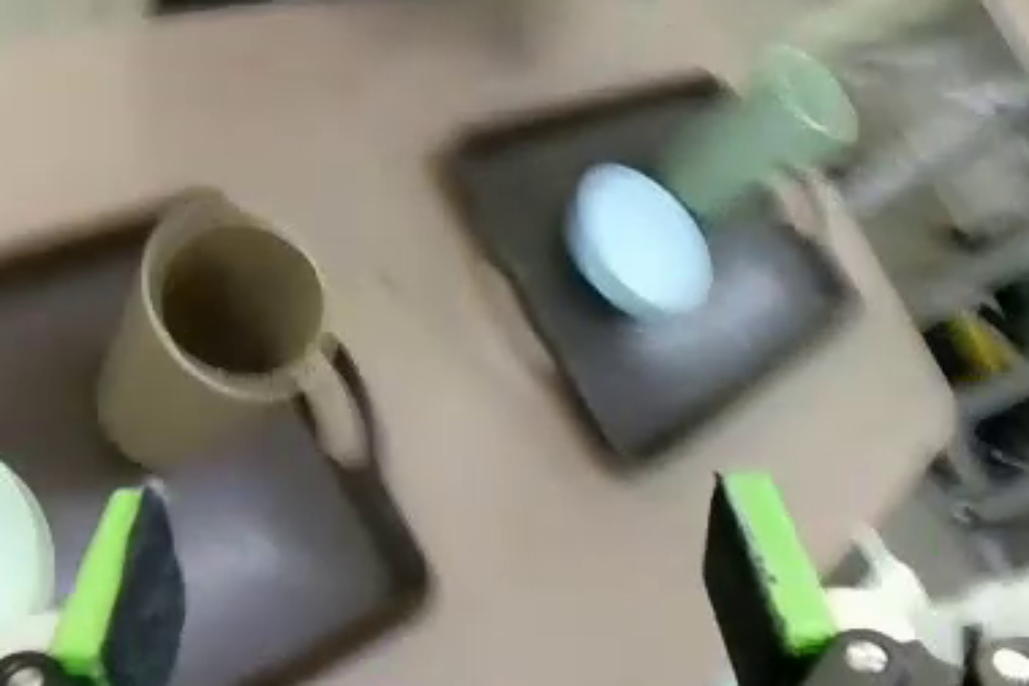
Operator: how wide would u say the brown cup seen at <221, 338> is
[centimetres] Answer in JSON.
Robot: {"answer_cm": 8.1}
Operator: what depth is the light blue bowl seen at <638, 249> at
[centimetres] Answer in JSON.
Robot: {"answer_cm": 74.7}
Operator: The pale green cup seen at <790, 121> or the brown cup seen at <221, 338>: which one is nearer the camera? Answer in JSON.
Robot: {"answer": "brown cup"}
